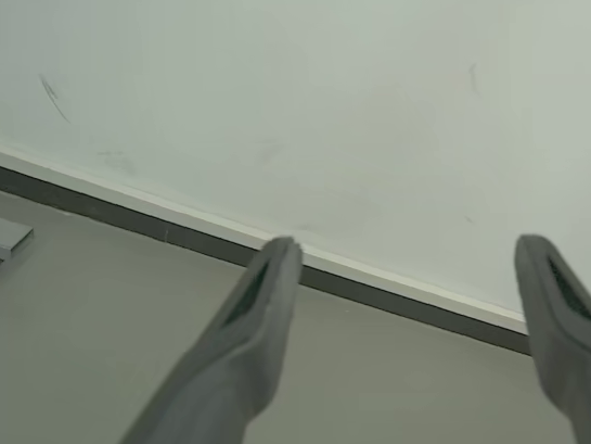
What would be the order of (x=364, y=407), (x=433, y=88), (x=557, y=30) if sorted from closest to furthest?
(x=557, y=30) → (x=433, y=88) → (x=364, y=407)

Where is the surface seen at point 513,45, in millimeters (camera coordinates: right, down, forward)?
(226, -186, 517)

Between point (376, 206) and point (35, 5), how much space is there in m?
0.450

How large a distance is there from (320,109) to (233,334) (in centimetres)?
55.1

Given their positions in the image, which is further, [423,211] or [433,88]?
[423,211]

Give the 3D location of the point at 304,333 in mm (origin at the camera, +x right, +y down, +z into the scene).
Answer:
(13, 149, 716)

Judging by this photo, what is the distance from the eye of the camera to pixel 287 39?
579 mm

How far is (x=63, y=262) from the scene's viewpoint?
2.397 feet

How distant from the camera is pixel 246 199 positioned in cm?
71.9

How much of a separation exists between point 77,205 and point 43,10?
0.262 meters

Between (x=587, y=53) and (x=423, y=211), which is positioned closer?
(x=587, y=53)

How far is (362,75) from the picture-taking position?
58.0cm

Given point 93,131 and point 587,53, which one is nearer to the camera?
point 587,53

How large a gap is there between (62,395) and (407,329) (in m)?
0.430

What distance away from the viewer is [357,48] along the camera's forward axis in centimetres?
56.4

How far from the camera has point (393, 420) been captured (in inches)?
25.08

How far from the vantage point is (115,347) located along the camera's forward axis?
2.132 feet

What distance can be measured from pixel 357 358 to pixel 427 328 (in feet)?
0.428

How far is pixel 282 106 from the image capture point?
62.7 cm

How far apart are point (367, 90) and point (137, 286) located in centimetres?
38.6

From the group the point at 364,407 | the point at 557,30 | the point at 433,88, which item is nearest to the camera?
the point at 557,30

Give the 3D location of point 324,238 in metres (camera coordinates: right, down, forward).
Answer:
(0.041, 0.022, 0.729)

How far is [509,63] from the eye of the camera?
1.739 feet
